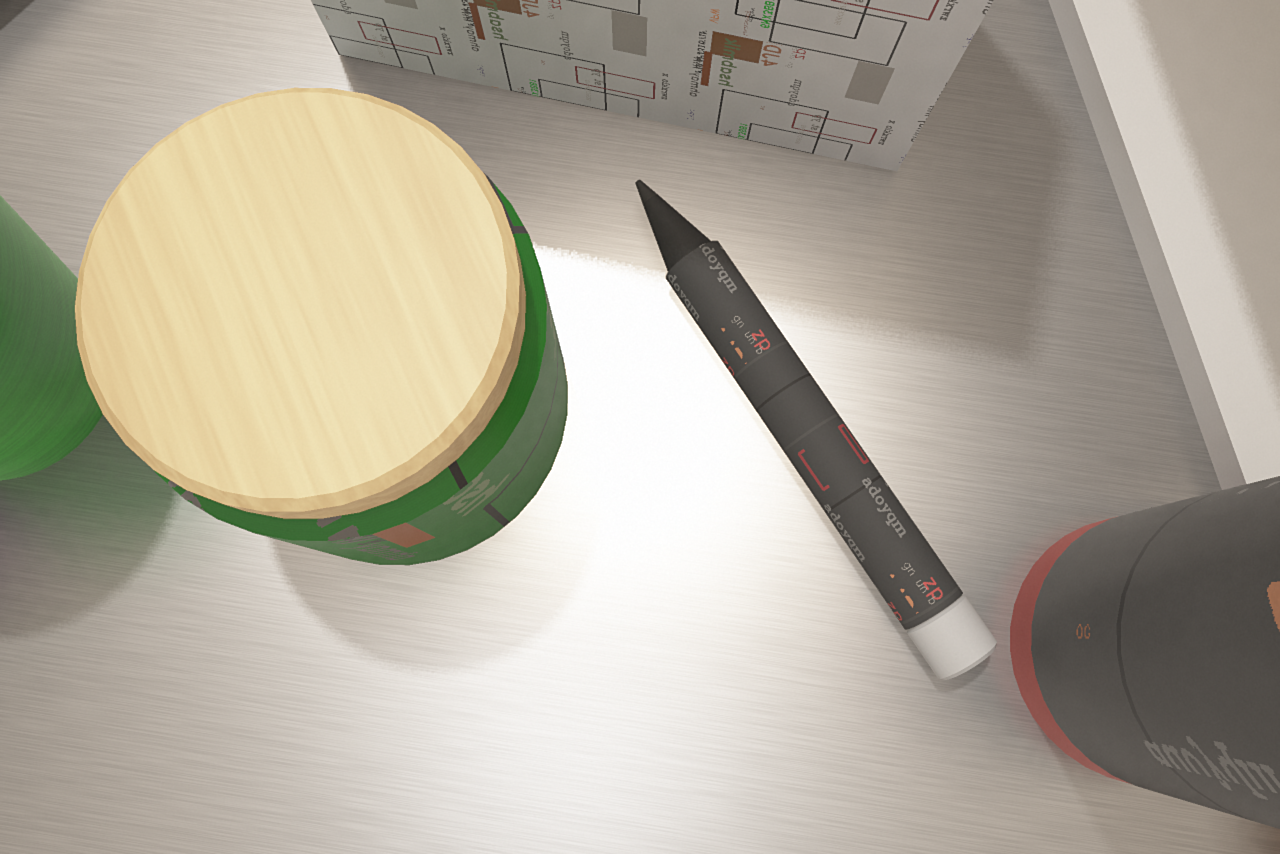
**Question:** Is it the jar at 325,328 or the marker at 820,445 that's closer to the camera?
1: the marker
2: the jar
**Answer:** 2: the jar

**Question:** Compare the surface at 335,129 with the surface at 561,317: which one is closer to the camera?
1: the surface at 335,129
2: the surface at 561,317
**Answer:** 1: the surface at 335,129

**Question:** Is the surface at 689,744 nearer than 50 centimeters to the camera or not?
1: No
2: Yes
**Answer:** 2: Yes

**Question:** The surface at 502,272: less than 31 centimeters from camera?
1: No
2: Yes
**Answer:** 2: Yes

